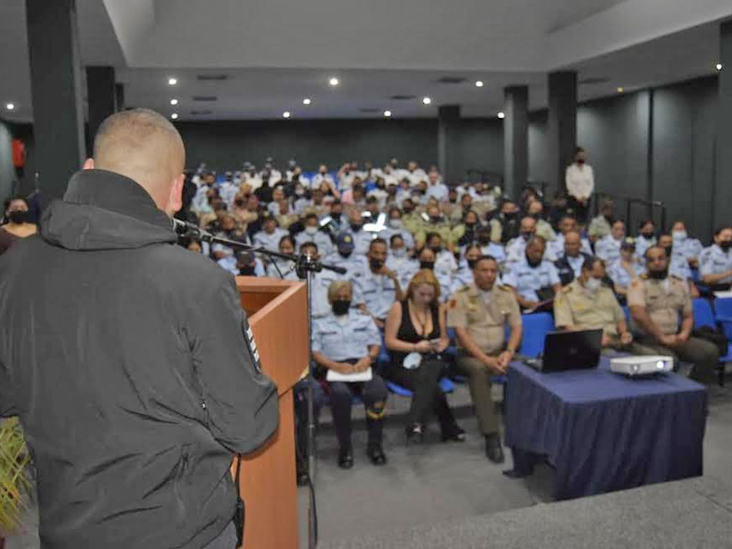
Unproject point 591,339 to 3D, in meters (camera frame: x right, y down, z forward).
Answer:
(1.38, 0.40, 4.52)

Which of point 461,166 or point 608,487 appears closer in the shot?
point 608,487

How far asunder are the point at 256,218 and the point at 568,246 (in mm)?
4248

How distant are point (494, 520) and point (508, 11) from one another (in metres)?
9.77

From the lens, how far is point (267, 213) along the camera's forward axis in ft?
31.7

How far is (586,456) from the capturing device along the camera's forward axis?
3.97 meters

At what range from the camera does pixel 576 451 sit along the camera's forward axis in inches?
156

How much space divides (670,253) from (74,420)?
8665mm

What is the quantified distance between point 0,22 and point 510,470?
6452 mm

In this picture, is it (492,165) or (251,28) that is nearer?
(251,28)

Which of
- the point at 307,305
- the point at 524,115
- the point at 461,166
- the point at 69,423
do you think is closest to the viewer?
the point at 69,423

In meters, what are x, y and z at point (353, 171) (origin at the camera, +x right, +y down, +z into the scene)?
(-0.34, -2.77, 19.78)

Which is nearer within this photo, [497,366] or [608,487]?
[608,487]

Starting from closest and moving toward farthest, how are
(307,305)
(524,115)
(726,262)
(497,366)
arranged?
(307,305)
(497,366)
(726,262)
(524,115)

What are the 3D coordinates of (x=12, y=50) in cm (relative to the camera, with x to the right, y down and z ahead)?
(-430, -272, 897)

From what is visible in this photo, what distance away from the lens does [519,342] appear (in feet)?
18.4

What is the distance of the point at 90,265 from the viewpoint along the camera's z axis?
1233 mm

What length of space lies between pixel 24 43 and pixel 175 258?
860 centimetres

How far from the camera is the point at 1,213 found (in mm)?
16027

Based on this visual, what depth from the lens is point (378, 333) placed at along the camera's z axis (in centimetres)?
536

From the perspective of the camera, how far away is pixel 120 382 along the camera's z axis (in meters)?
1.22

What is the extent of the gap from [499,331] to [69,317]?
4.58m

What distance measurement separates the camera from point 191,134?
22934mm
